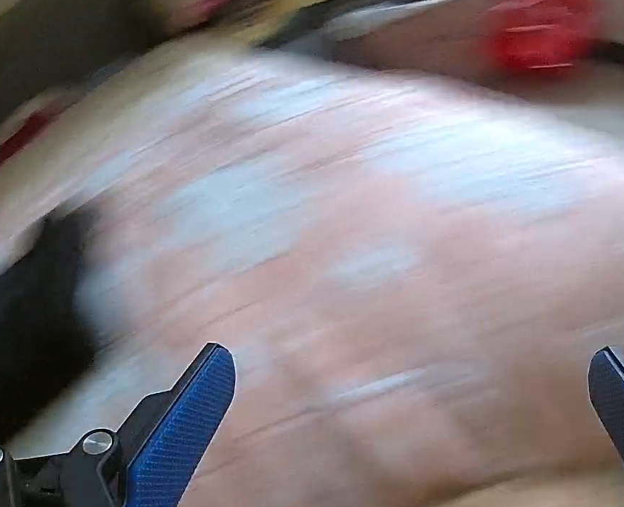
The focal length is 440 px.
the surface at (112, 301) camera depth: 30.9 cm.
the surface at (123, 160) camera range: 59.1 cm.
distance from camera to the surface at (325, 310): 22.8 cm.
